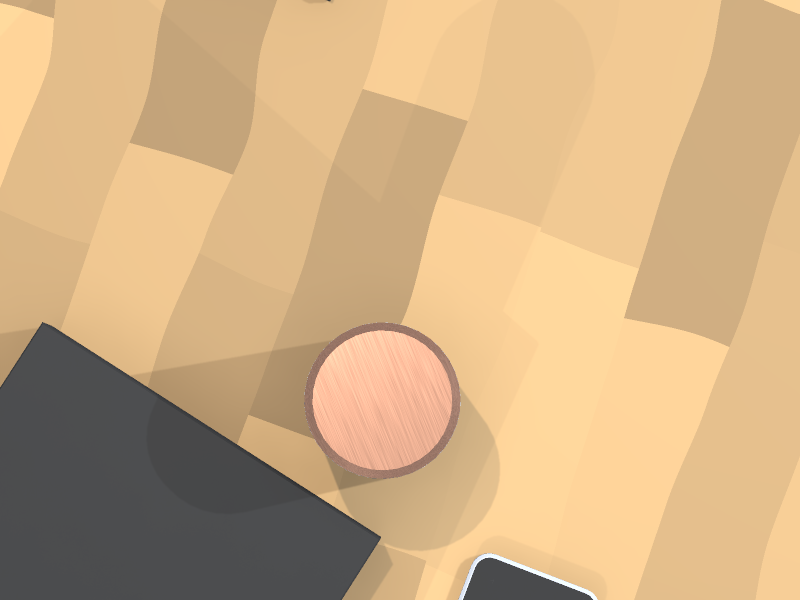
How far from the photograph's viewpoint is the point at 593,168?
1.47 metres

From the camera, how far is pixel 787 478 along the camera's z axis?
1456mm

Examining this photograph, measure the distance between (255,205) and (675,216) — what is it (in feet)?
0.71

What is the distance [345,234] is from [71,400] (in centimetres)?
16.5

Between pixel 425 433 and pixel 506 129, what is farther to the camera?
pixel 506 129

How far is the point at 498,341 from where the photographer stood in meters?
1.46

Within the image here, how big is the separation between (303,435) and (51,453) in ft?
0.43

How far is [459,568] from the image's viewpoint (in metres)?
1.45

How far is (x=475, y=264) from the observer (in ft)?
4.80

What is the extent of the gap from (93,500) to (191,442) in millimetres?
56

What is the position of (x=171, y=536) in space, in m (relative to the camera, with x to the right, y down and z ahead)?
(-0.113, 0.117, 1.415)

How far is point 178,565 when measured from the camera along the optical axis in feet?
4.64

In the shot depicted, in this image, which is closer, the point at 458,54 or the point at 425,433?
the point at 425,433

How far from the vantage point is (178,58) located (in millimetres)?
1468

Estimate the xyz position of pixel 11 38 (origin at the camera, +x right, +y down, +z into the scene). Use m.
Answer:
(-0.200, -0.134, 1.469)

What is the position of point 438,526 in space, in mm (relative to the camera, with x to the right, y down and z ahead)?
(20, 115, 1455)

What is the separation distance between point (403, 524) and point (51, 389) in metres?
0.19

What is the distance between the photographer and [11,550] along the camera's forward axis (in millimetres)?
1414

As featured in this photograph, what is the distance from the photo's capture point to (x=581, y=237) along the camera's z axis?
1463mm

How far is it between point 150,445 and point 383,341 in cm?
14.4
